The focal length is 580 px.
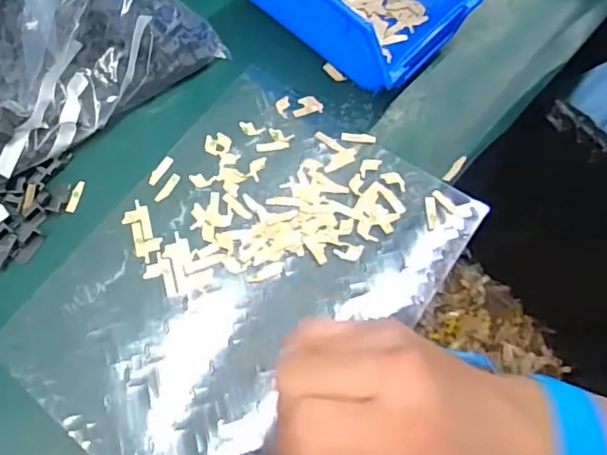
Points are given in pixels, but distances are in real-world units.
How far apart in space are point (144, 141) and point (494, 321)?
625 millimetres

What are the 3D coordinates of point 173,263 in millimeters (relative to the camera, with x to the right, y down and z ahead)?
(-81, 21, 348)

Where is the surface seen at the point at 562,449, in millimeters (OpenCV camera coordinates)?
(92, 80, 250)

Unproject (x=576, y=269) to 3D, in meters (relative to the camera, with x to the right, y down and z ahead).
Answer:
(0.316, 0.042, 0.776)

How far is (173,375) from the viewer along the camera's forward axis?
331 millimetres

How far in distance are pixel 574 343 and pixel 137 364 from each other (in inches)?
25.78

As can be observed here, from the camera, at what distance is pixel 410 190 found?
38.1cm

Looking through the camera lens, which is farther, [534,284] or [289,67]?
[534,284]

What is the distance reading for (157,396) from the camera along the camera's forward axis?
32.6 cm

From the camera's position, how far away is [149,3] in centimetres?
35.4

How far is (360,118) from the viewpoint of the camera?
40.0 centimetres

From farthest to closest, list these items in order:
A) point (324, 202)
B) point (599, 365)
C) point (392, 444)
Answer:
point (599, 365) → point (324, 202) → point (392, 444)

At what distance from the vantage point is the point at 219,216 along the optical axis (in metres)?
0.36

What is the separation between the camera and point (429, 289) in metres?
0.36

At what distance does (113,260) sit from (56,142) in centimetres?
8.4

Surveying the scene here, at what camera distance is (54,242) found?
1.119 ft

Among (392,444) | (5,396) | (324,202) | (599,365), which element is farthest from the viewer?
(599,365)

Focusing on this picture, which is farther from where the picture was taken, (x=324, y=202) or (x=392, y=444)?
(x=324, y=202)

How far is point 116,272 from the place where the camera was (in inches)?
13.46

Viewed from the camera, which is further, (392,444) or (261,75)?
(261,75)

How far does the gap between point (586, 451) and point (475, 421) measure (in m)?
0.05
